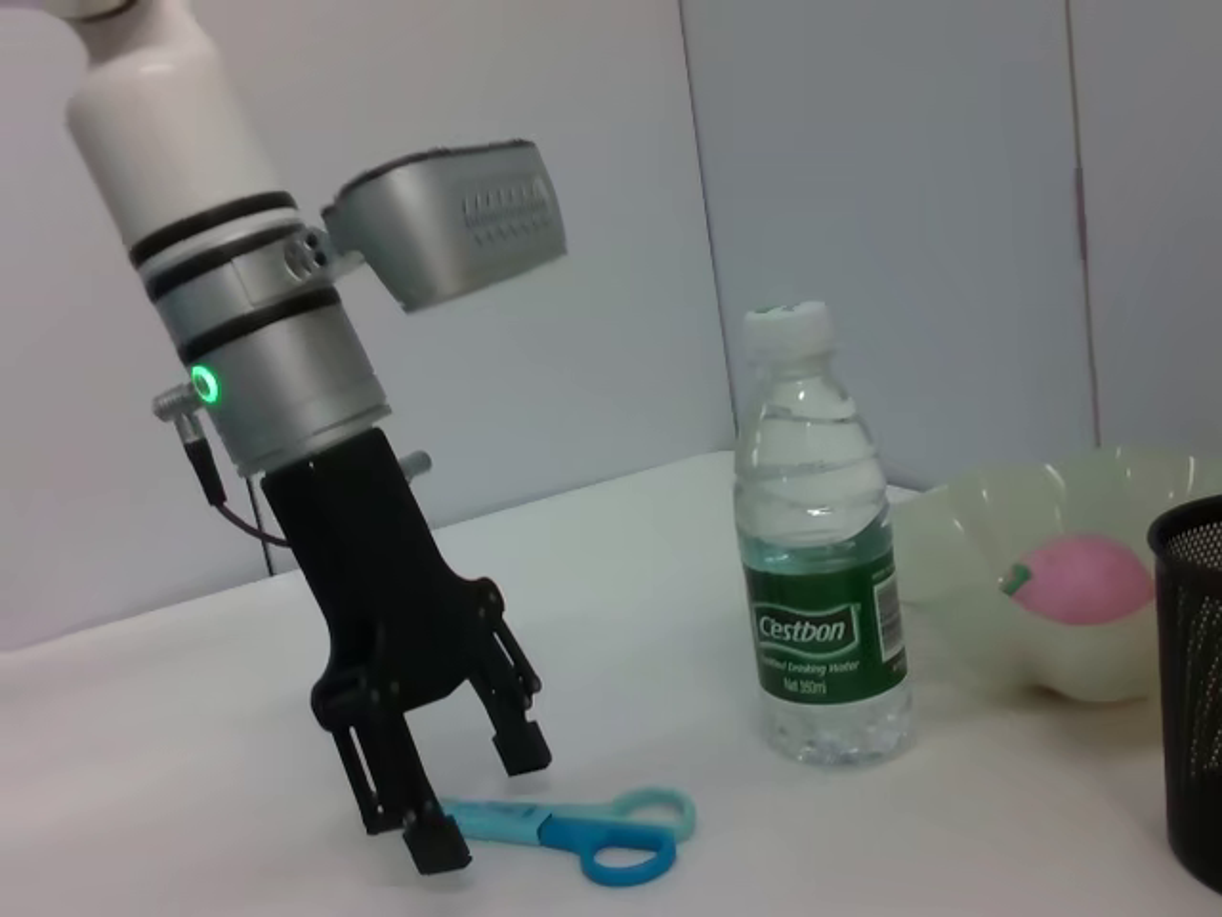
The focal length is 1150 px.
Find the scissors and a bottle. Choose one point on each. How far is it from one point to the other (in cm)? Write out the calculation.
Scissors: pixel (579, 830), depth ≈ 42.4 cm
Bottle: pixel (812, 520), depth ≈ 42.6 cm
Offset across the image ≈ 14.2 cm
Depth offset = 42.6 - 42.4 = 0.2 cm
Distance = √(offset across the image² + depth offset²) = √(14.2² + 0.2²) = 14.2 cm
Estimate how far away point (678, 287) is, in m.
0.952
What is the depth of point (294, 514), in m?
0.382
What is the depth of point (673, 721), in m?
0.511
